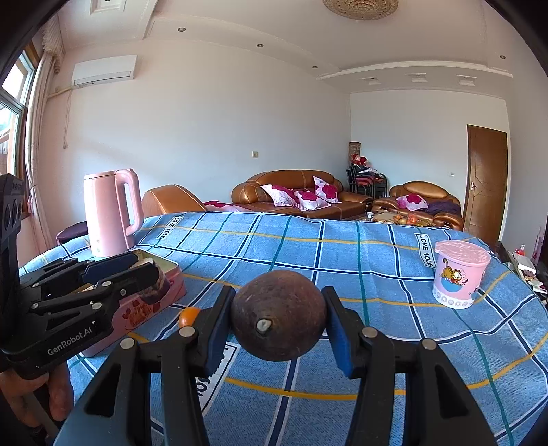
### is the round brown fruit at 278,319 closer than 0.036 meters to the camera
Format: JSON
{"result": false}

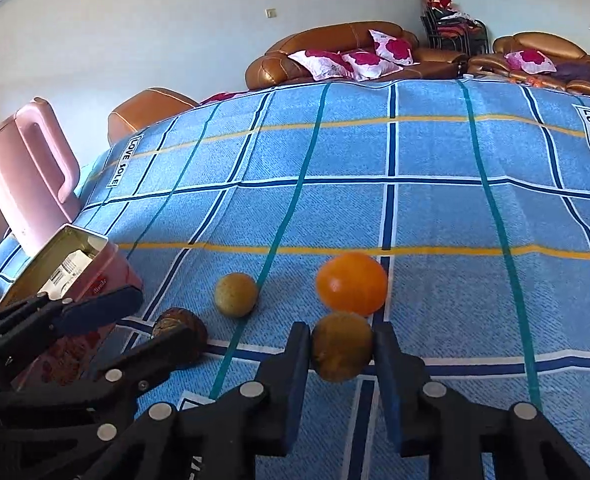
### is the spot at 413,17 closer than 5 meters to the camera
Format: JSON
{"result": true}

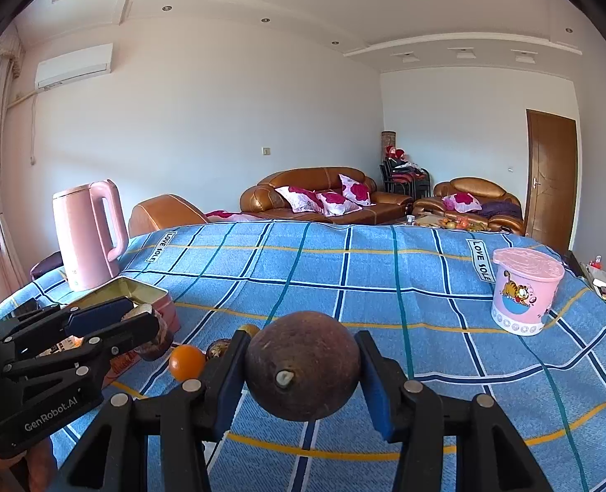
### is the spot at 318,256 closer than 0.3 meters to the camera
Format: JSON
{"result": false}

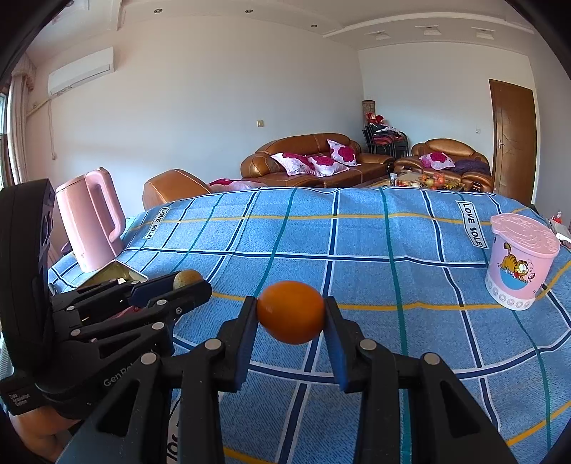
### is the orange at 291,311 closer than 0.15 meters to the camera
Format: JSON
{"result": true}

